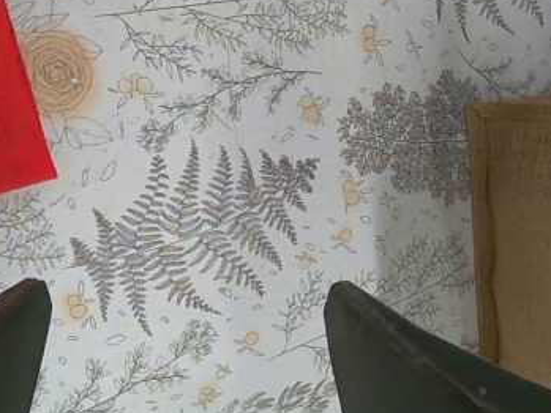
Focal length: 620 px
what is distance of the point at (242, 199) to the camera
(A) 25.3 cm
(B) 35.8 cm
(B)
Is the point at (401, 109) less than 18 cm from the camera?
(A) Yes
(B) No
(B)
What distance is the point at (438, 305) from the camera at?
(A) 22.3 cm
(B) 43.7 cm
(B)
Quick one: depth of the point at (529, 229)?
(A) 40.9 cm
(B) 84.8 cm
(A)
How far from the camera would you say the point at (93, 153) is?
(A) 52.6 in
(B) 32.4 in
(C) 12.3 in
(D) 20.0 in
(C)
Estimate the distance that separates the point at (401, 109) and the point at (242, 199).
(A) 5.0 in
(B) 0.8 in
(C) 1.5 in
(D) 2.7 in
(A)
